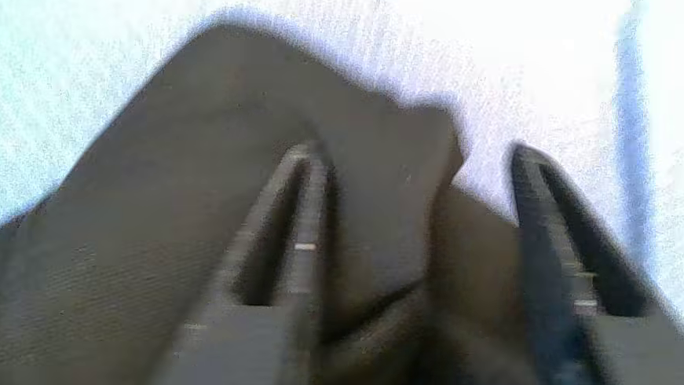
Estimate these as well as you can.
From this vantage point, how far off is the point at (487, 110)?
8.9 inches
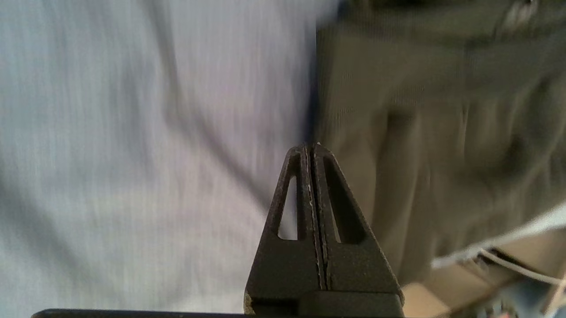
From this vantage point, how far off is the point at (78, 181)?
6.5 inches
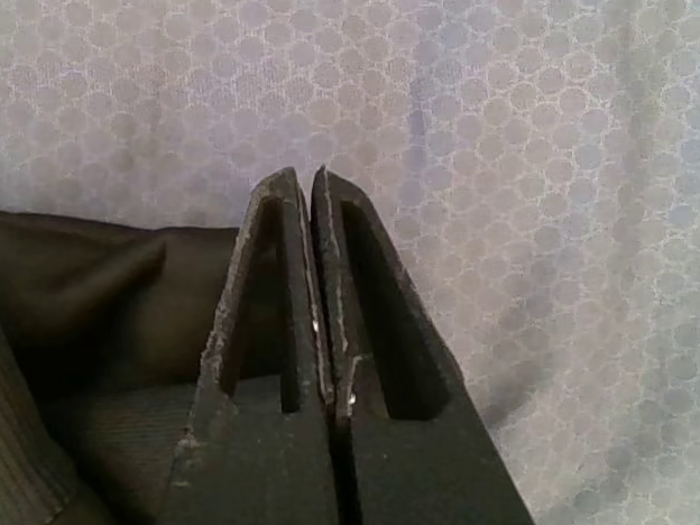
From this vantage point, how far off is the point at (472, 307)?
7.7 inches
